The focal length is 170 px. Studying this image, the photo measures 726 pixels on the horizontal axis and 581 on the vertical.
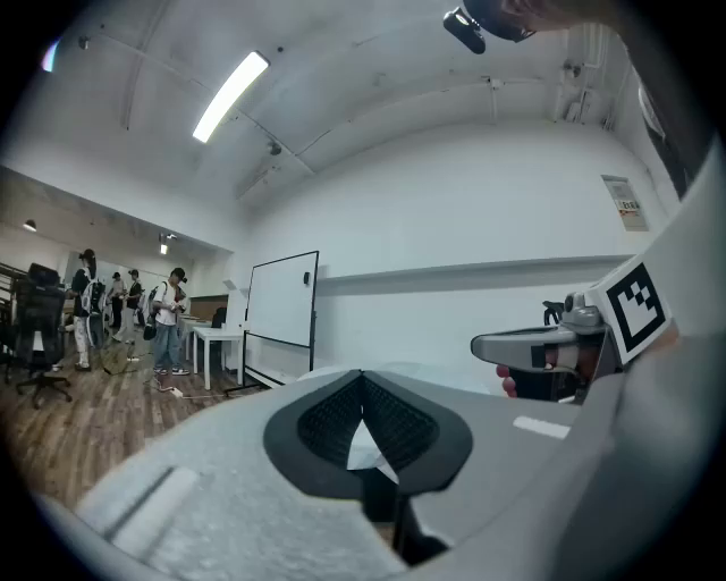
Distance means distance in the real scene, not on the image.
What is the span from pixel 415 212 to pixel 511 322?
1146mm

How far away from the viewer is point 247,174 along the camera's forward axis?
2.249 m

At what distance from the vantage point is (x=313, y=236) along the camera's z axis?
1909mm

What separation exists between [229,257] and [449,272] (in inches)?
142.57

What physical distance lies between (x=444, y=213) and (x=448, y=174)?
43.5cm

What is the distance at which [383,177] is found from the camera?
1.595 m

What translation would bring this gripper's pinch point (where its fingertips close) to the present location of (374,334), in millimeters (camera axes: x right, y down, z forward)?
(102, 365, 1389)

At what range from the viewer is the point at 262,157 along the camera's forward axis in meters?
1.929

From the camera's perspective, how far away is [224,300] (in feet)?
10.145

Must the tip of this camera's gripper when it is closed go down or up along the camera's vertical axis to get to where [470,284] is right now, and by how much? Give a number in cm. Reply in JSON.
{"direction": "up", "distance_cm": 7.9}

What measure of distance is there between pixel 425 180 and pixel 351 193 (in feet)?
2.672

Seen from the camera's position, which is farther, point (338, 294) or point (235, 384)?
point (235, 384)

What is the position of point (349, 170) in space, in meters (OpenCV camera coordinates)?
(-0.155, -1.439, 1.867)

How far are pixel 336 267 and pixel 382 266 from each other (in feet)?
1.604

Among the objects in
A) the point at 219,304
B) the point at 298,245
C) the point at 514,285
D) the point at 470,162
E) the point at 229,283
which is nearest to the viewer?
the point at 514,285

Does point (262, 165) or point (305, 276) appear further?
point (262, 165)

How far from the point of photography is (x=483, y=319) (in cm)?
110.4

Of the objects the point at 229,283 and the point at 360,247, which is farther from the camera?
the point at 229,283

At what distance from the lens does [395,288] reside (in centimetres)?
148.7

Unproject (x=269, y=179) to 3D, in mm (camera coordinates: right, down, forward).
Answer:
(-1492, -1730, 2284)

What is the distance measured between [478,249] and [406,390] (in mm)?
1320

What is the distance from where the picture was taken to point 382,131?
5.055 ft

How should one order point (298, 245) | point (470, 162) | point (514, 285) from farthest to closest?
point (298, 245) > point (470, 162) > point (514, 285)

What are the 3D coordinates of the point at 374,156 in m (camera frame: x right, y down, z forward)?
(0.146, -1.554, 1.728)

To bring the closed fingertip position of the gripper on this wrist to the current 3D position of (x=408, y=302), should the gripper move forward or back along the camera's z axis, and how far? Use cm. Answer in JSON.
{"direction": "forward", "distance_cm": 129.7}

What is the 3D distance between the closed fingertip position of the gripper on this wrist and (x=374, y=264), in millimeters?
1365

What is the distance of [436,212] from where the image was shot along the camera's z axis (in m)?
1.272
